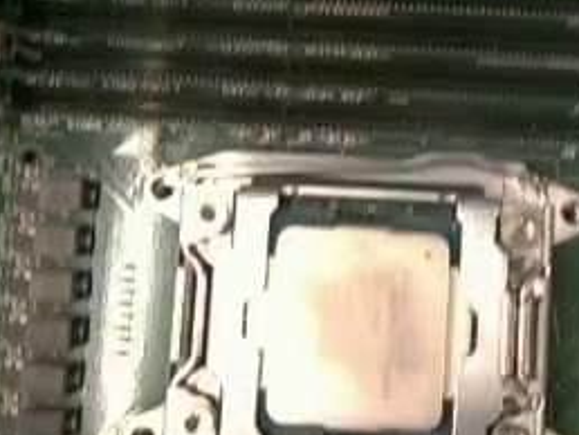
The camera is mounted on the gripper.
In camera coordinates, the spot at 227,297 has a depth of 20.0 centimetres.
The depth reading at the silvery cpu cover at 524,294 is 19.3 centimetres.
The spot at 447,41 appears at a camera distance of 20.2 centimetres.
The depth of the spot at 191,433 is 19.9 centimetres.
